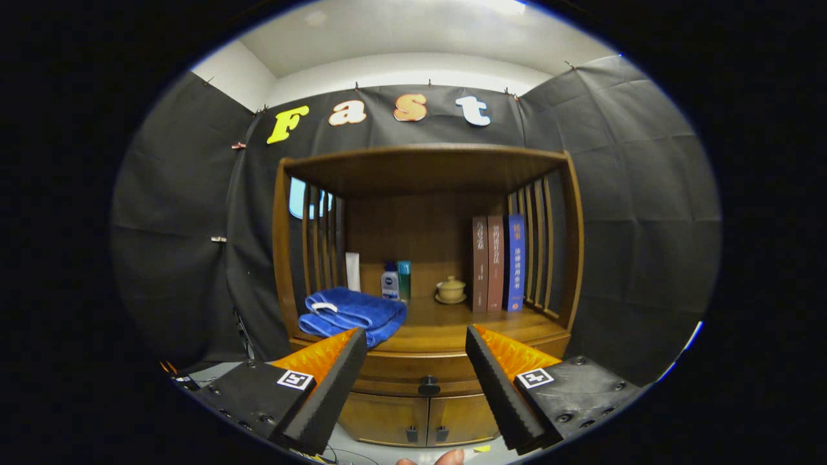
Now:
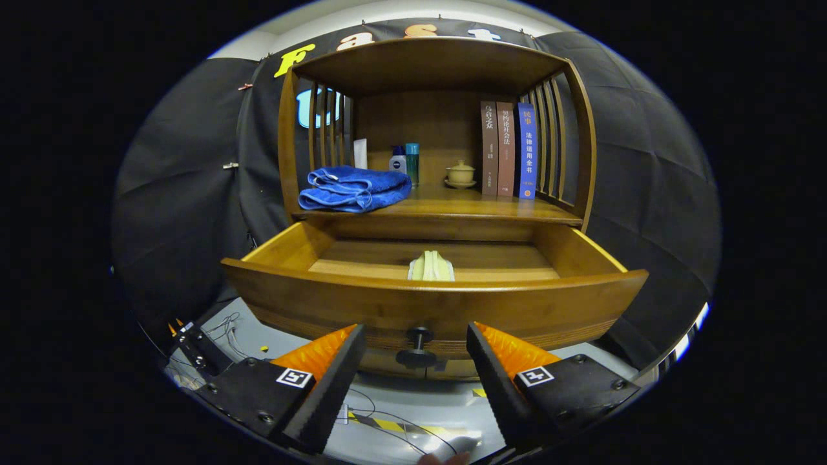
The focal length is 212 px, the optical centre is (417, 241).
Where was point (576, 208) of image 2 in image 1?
[561, 319]
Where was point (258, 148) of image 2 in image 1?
[247, 227]
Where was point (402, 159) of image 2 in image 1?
[394, 276]
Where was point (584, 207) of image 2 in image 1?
[569, 323]
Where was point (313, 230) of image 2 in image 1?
hidden
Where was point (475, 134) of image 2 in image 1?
[465, 243]
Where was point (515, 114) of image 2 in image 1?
[505, 228]
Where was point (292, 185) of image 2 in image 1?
[290, 306]
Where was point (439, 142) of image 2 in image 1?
[429, 252]
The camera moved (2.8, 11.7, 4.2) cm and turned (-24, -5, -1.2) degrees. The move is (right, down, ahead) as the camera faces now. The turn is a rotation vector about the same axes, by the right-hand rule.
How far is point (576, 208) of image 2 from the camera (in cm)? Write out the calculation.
Same point in image 1: (561, 319)
Lens distortion: too large to triangulate
Depth by eye ≈ 29.1 cm
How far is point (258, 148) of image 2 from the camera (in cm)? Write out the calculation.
Same point in image 1: (247, 227)
Lens distortion: too large to triangulate
Depth by eye ≈ 83.8 cm
